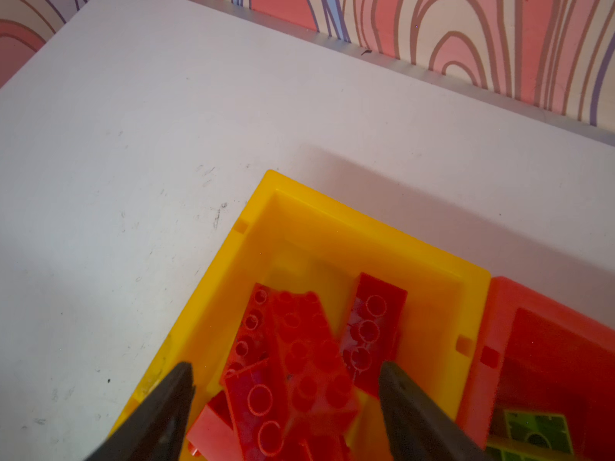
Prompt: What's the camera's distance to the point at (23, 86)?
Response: About 10.5 in.

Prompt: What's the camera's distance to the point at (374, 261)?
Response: About 6.1 in.

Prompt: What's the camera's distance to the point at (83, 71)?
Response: About 10.8 in.

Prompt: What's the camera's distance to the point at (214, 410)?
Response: About 5.8 in.

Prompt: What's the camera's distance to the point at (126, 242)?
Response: About 8.3 in.

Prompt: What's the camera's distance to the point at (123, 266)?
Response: About 8.1 in.

